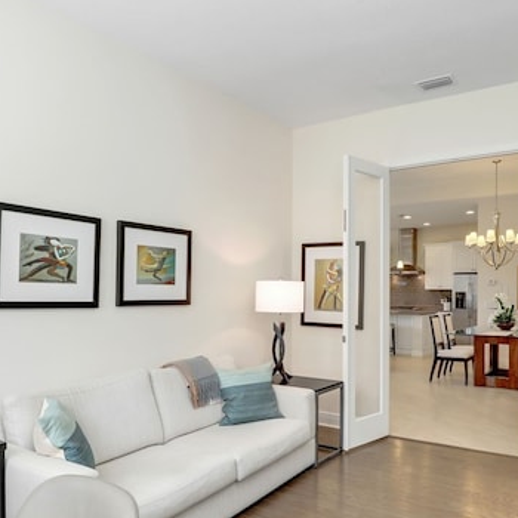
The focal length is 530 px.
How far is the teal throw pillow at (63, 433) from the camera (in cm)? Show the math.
Edges: (46, 398), (90, 468)
Physical size ≈ 39.5 cm
Size in pixels = √((90 − 46)² + (468 − 398)²) = 83 px
Distance from the camera = focal length × physical size / size in pixels = 530 × 39.5 / 83 = 252.2 cm
